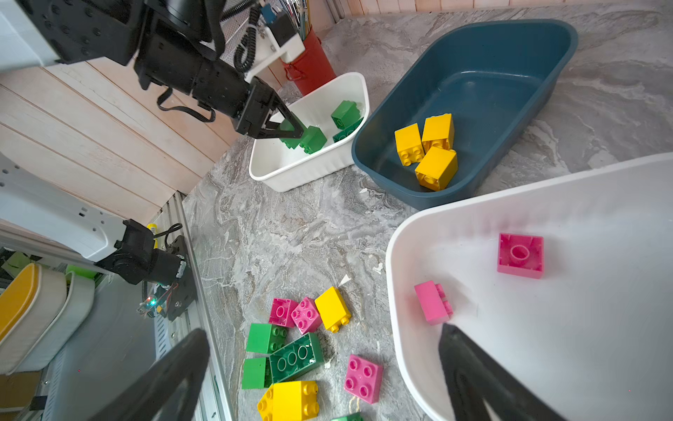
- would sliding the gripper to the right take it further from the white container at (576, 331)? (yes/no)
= no
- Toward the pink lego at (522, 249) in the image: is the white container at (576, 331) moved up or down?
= up
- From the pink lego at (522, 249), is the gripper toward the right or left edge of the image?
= left
